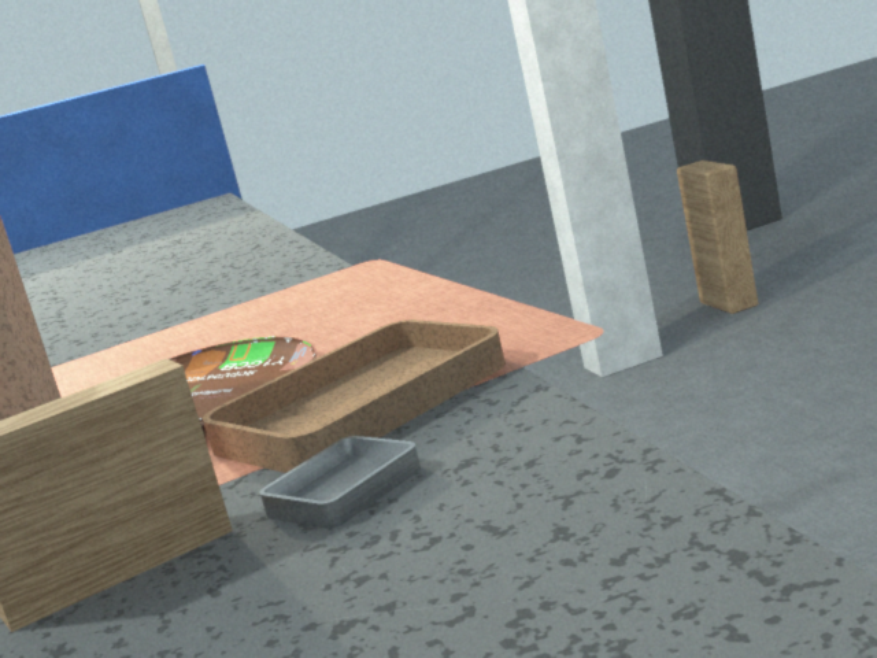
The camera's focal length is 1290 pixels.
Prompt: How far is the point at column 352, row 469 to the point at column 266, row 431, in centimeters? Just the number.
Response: 5.6

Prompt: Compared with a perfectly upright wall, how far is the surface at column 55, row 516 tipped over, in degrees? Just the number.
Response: 0

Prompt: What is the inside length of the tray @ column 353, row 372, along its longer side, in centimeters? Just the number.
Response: 14.9

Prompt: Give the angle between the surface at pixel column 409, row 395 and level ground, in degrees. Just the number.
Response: 90

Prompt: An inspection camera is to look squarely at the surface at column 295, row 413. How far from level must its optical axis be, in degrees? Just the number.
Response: 90

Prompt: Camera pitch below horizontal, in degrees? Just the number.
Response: 17

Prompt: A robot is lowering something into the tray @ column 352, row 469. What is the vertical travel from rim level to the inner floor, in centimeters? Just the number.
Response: 1.0

